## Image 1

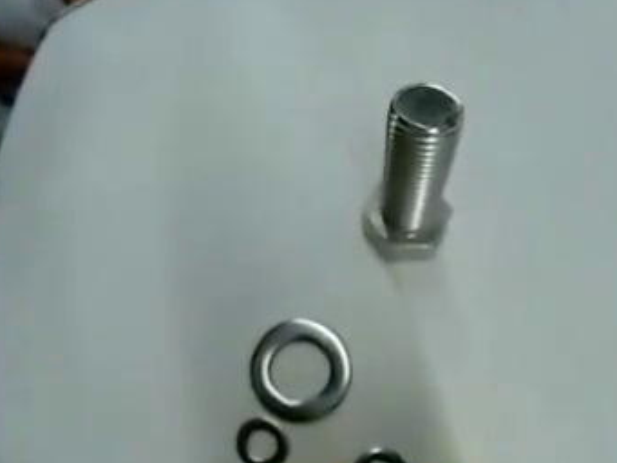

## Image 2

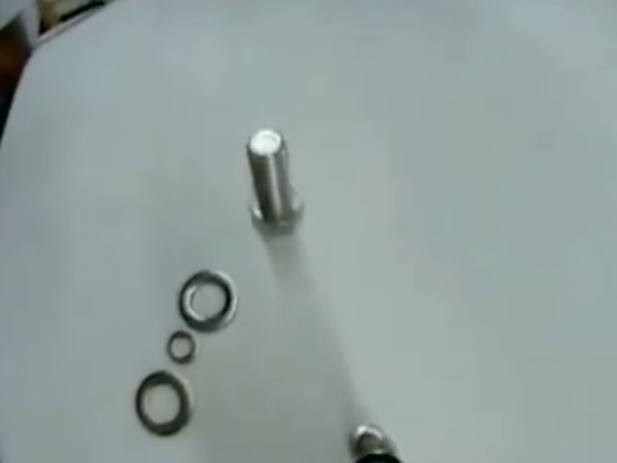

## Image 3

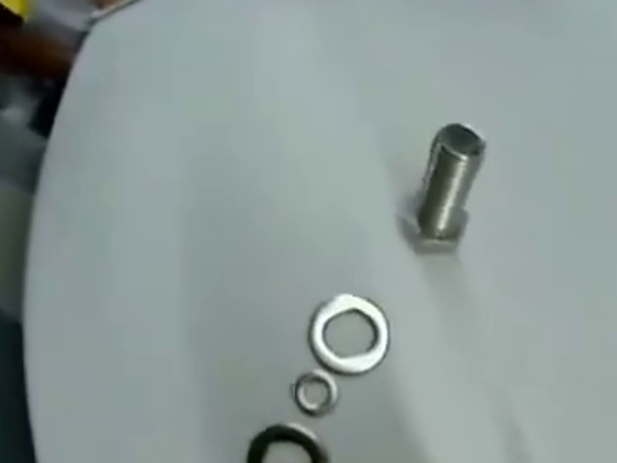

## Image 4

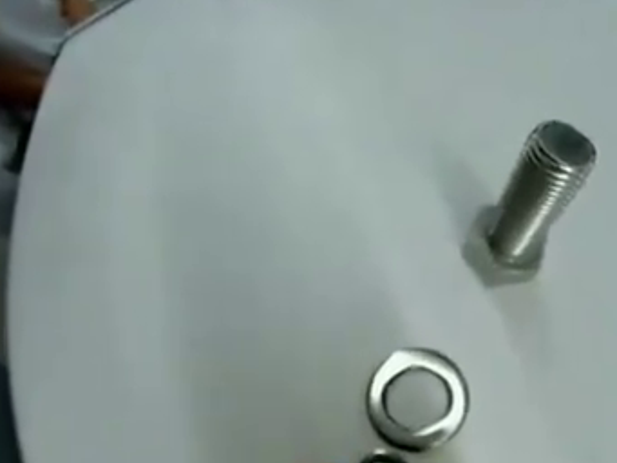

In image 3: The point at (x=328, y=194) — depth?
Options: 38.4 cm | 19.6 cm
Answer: 19.6 cm
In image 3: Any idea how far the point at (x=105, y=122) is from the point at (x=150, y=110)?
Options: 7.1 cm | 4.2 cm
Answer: 4.2 cm
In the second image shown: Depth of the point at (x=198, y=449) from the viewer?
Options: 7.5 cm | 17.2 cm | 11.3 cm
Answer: 17.2 cm
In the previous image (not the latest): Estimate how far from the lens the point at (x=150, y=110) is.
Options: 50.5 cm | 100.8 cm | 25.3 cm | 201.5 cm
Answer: 25.3 cm
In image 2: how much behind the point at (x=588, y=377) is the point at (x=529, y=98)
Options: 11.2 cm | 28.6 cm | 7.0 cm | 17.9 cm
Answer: 11.2 cm
